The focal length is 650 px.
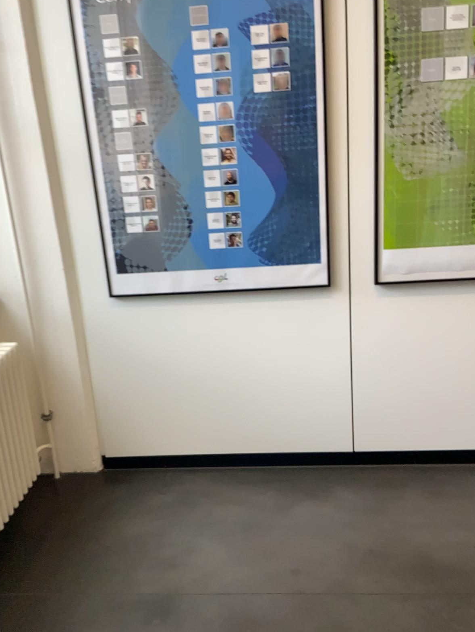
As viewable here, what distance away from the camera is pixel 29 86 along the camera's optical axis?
7.96ft

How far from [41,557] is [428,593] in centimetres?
138

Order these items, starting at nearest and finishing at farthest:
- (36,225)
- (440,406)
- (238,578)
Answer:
(238,578)
(36,225)
(440,406)

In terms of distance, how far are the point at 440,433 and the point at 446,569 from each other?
688mm

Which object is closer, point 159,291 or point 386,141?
point 386,141

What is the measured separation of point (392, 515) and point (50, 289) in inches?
64.9

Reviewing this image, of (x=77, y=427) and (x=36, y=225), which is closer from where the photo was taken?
(x=36, y=225)

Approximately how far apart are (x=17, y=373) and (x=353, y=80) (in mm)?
1702

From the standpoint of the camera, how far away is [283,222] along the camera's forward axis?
2.54 metres

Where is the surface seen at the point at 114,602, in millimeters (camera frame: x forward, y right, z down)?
(2193, -414, 965)

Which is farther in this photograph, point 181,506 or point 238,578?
point 181,506

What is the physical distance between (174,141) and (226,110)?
0.23 meters

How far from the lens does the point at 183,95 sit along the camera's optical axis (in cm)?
240

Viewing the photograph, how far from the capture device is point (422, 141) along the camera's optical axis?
2.39 m

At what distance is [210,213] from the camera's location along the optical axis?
2.54 metres

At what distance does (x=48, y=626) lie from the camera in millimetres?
2106

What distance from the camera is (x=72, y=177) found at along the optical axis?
2.55 m

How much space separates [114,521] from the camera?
2.62m

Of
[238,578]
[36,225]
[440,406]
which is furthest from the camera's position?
[440,406]

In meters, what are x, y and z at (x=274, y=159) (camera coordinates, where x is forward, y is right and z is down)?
(2.46, 0.14, -0.60)

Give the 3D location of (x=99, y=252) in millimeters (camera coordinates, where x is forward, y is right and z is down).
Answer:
(2640, -567, -260)

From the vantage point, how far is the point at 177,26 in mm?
2325

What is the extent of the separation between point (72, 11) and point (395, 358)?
6.06ft
